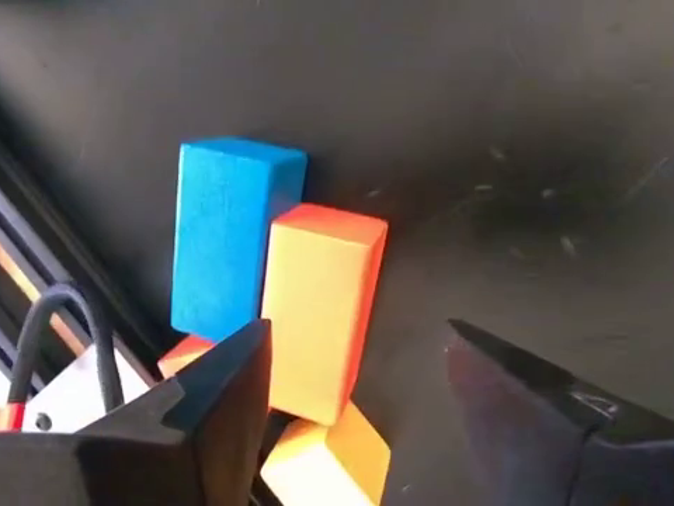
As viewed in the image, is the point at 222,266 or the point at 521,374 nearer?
the point at 521,374

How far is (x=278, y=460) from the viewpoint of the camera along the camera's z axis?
0.473 feet

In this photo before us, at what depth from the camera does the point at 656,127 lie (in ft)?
0.381

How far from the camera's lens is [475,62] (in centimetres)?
12.1

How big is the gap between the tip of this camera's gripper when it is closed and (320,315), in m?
0.016

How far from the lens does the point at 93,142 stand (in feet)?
0.508

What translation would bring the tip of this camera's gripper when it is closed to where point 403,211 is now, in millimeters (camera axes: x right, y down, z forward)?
(14, -33, 27)

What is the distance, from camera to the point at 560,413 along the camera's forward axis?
0.063 metres

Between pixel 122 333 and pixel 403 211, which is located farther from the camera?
pixel 122 333

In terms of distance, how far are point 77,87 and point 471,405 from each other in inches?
6.09

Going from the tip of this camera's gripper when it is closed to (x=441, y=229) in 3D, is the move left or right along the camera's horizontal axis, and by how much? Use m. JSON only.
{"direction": "right", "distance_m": 0.025}

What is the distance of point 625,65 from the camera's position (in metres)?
0.114

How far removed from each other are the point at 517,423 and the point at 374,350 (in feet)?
0.264

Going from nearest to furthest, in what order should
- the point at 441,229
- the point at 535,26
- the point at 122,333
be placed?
the point at 535,26 → the point at 441,229 → the point at 122,333

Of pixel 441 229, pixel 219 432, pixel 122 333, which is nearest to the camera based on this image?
pixel 219 432

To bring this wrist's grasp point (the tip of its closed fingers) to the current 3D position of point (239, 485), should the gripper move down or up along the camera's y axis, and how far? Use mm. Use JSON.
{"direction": "down", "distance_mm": 20}

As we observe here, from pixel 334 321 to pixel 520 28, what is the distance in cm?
8.8

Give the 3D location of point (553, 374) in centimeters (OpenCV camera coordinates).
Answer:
(3.6, 2.0, 7.7)

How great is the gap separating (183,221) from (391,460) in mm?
112

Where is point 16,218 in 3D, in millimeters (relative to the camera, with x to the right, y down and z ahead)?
(-120, -13, 163)

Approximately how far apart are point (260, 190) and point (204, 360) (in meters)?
0.051

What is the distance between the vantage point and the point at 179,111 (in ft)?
0.473

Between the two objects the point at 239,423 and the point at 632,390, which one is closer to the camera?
the point at 239,423

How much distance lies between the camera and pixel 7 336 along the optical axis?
180 millimetres

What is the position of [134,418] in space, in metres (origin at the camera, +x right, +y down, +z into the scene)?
(-0.027, 0.022, 0.059)

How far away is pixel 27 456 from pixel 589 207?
0.133 metres

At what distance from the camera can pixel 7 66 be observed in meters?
0.154
